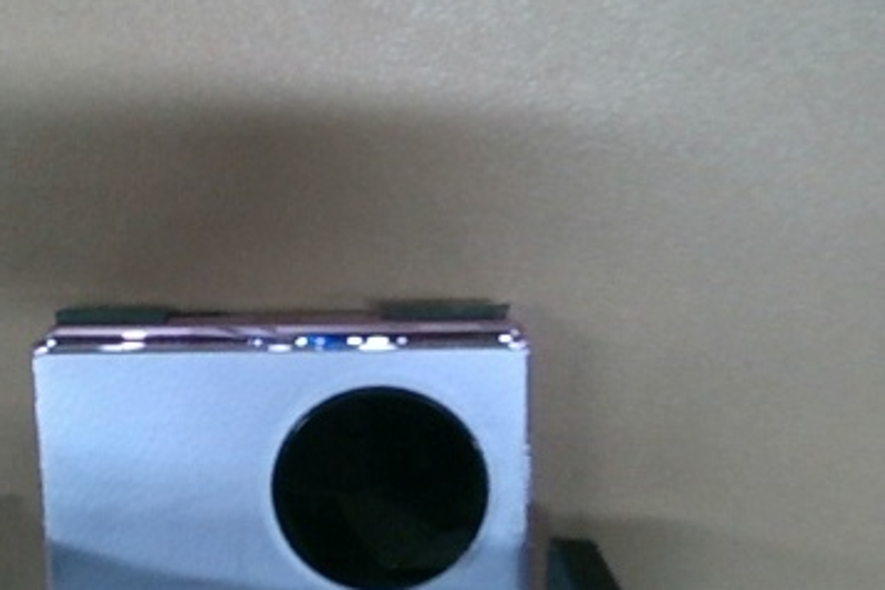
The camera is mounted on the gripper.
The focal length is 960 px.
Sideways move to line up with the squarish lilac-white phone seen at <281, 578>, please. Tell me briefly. From here, 0.1 inches right.
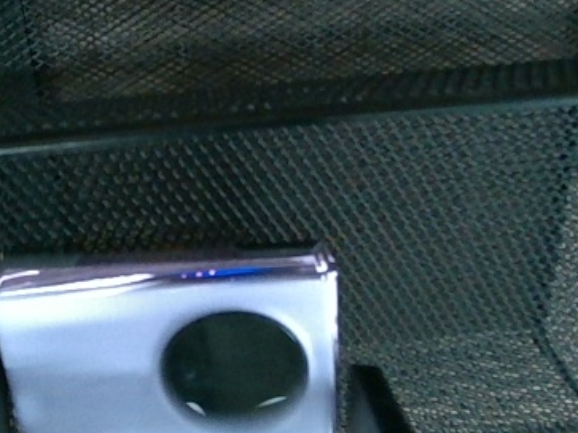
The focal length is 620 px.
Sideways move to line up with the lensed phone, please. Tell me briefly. From here, 0.1 inches left.
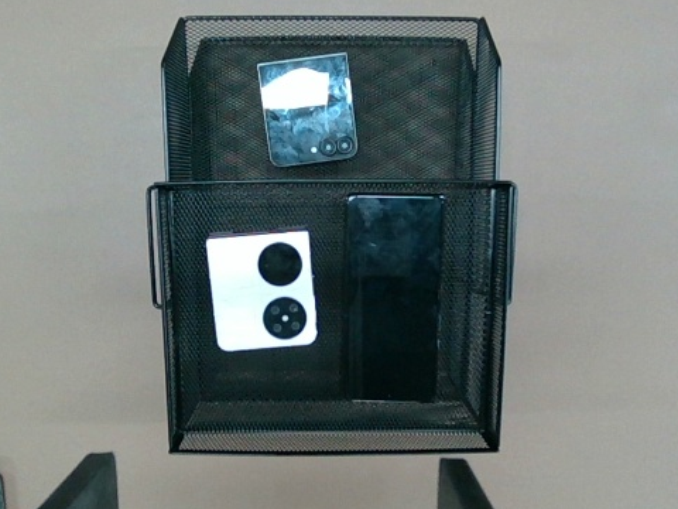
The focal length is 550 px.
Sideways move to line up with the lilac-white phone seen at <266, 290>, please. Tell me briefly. From here, 1.0 inches left.
